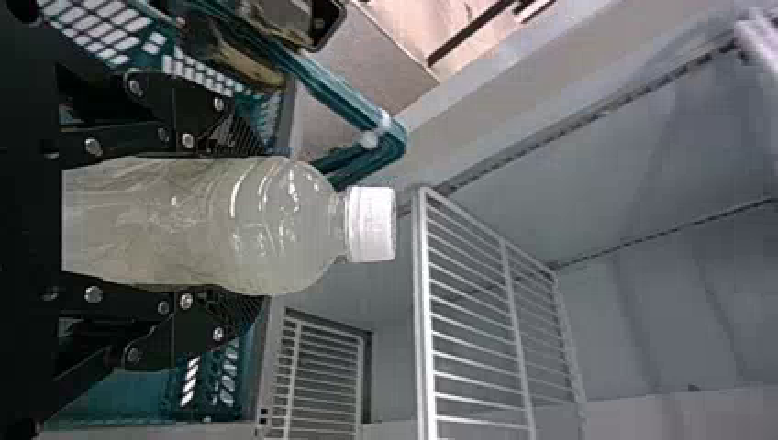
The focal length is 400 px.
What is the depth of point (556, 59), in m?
0.306
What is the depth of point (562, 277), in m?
0.625
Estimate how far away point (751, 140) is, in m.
0.382
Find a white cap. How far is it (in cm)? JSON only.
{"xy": [371, 222], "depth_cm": 15.6}
